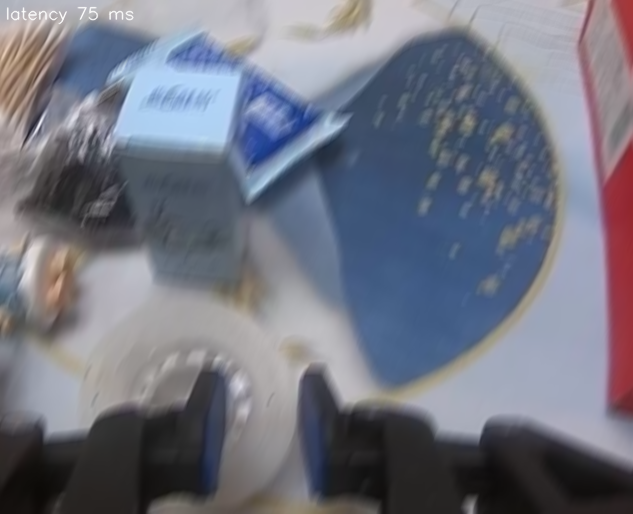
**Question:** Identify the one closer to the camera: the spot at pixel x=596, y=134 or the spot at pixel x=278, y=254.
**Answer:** the spot at pixel x=278, y=254

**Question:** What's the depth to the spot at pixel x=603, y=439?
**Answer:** 17.3 cm

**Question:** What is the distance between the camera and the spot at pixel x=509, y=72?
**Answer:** 25.7 cm

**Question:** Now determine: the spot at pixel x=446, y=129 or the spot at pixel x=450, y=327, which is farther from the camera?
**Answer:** the spot at pixel x=446, y=129

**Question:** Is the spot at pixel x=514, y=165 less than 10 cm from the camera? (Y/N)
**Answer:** N

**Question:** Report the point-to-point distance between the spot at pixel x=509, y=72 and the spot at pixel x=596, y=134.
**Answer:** 4.9 cm

